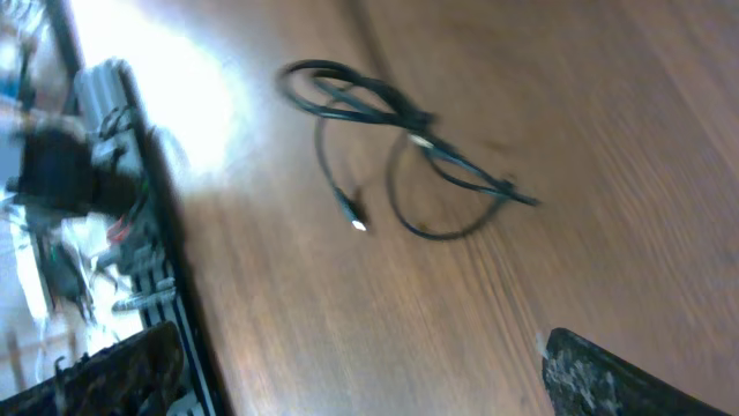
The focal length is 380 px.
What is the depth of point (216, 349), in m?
0.45
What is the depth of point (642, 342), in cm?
36.4
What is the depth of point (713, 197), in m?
0.37
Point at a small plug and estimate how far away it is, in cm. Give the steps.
Location: (352, 212)
Edges: (335, 190), (366, 228)
Size in the image = sqrt((366 - 335)**2 + (228 - 190)**2) = 49 px
True size ~ 5.9 cm
Distance = focal length * true size / size in the image = 380 * 5.9 / 49 = 45.8 cm
